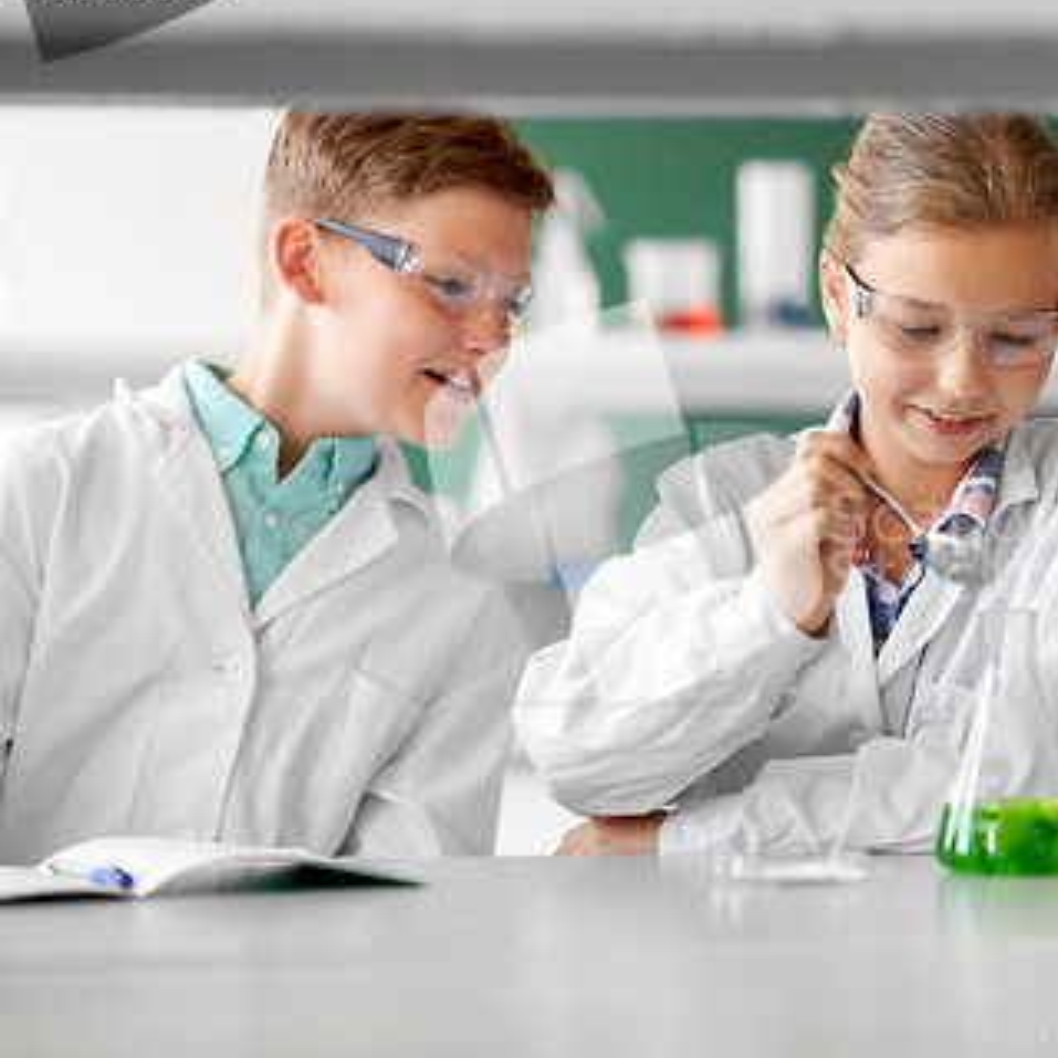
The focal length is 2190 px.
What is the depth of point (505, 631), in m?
1.477
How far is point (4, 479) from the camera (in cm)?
163.7
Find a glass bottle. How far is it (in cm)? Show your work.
Pixel: (1009, 767)
Opposite edges: (1006, 611), (1013, 873)
Size in pixels = sqrt((1013 - 1006)^2 + (873 - 611)^2) = 262 px
True size ≈ 15.9 cm
Distance from the camera = focal length * true size / size in pixels = 2190 * 15.9 / 262 = 132.9 cm
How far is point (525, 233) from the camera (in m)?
1.463
